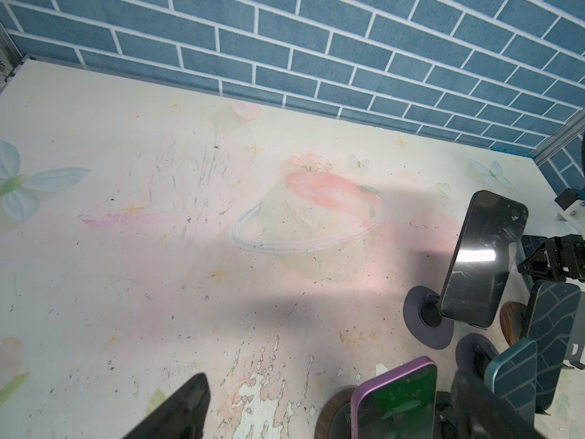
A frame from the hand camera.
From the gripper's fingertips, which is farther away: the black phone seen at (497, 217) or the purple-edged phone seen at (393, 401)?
The black phone
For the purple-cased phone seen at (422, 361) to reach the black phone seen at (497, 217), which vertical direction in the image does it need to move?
Up
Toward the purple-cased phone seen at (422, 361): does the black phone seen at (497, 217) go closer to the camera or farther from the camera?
Closer
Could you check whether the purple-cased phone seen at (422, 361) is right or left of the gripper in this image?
Right
